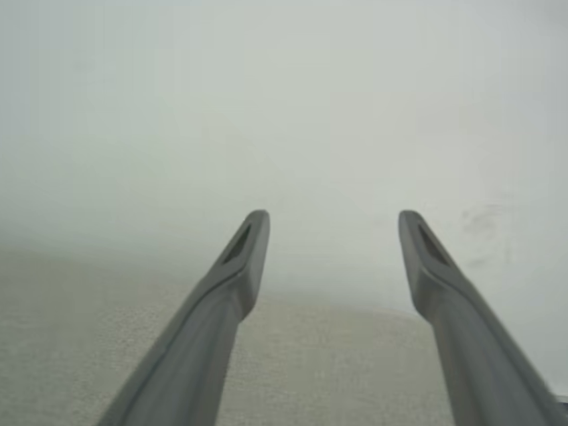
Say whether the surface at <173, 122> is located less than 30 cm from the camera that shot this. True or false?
False.
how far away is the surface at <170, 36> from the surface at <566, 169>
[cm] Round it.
70 cm.
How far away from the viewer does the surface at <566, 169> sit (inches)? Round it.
20 in.
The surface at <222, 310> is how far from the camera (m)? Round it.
0.08 m.
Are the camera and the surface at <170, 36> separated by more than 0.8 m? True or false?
False.
